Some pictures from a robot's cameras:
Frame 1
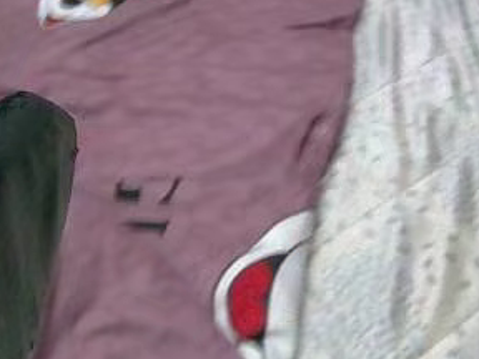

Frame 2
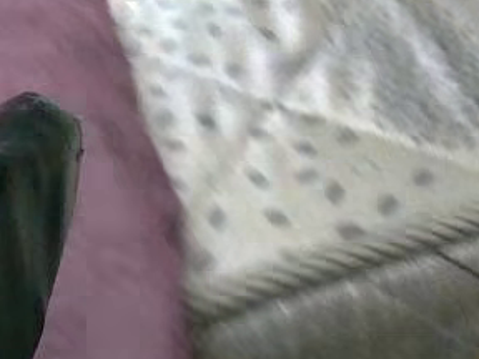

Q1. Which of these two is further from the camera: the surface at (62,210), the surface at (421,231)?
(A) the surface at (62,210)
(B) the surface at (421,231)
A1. (B) the surface at (421,231)

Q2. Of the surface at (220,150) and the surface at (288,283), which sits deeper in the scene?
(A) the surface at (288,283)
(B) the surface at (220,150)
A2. (B) the surface at (220,150)

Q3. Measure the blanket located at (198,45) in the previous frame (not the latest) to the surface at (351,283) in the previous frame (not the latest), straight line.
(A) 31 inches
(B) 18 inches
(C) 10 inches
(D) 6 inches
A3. (C) 10 inches

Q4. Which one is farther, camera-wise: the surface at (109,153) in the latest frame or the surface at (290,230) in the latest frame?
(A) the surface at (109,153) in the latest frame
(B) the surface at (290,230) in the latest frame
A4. (B) the surface at (290,230) in the latest frame

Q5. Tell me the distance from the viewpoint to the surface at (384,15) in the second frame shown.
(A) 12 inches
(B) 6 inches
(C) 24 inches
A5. (A) 12 inches

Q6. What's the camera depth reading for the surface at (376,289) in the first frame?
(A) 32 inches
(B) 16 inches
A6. (B) 16 inches

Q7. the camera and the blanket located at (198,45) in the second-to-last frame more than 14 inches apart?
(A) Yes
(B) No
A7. (A) Yes

